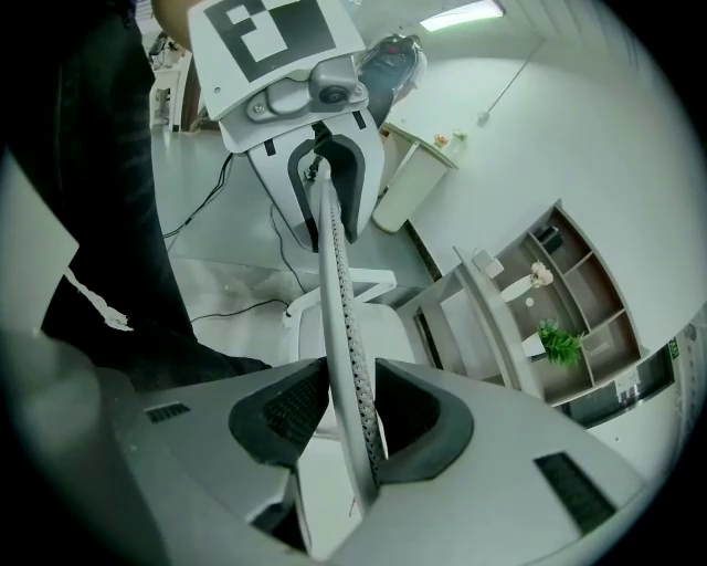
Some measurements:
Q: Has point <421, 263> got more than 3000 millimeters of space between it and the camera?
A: no
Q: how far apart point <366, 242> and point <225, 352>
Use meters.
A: 1.110 meters
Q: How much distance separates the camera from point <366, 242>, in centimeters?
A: 123.1 centimeters
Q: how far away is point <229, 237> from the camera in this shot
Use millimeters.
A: 707 millimeters
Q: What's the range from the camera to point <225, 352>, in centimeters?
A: 64.2 centimeters
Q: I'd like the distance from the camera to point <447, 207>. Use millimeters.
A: 1266 millimeters
